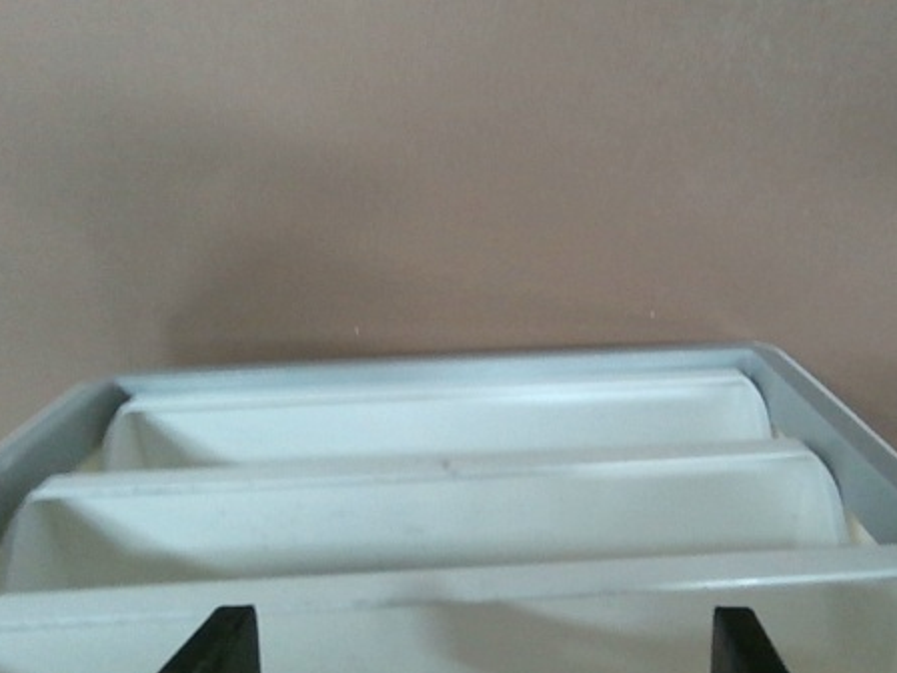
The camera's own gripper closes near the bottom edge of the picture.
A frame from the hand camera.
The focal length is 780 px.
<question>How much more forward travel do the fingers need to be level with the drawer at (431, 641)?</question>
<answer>around 2.5 cm</answer>
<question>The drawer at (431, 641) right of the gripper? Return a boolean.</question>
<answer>false</answer>
